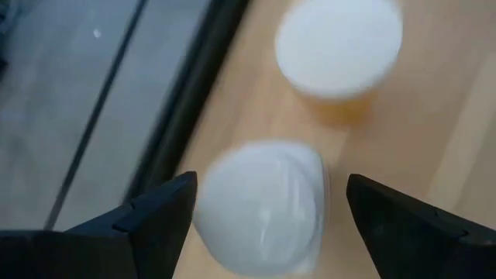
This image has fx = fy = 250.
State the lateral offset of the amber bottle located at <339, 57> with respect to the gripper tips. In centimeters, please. Right 2.4 centimeters
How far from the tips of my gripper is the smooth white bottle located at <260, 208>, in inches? 0.6 inches
